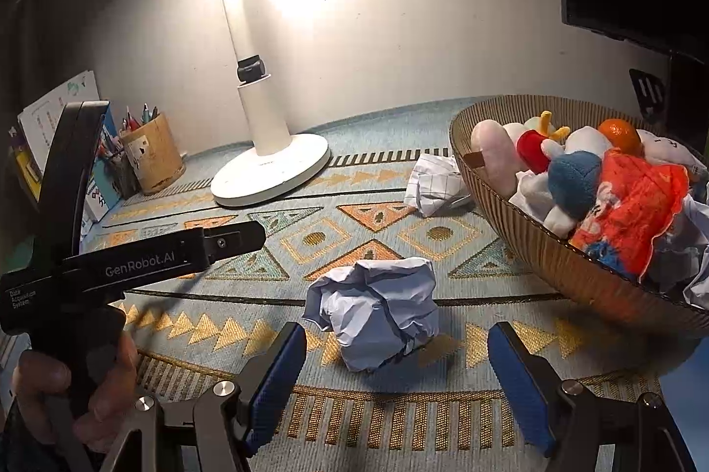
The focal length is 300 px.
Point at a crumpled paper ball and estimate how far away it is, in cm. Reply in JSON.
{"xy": [375, 312], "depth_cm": 12.8}
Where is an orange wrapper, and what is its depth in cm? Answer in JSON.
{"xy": [631, 204], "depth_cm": 10.9}
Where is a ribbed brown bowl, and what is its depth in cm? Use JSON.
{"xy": [578, 263], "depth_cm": 9.7}
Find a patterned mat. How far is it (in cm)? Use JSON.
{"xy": [441, 429], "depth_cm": 12.4}
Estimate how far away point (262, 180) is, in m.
0.303
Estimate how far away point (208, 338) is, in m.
0.176
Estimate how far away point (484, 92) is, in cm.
35.5
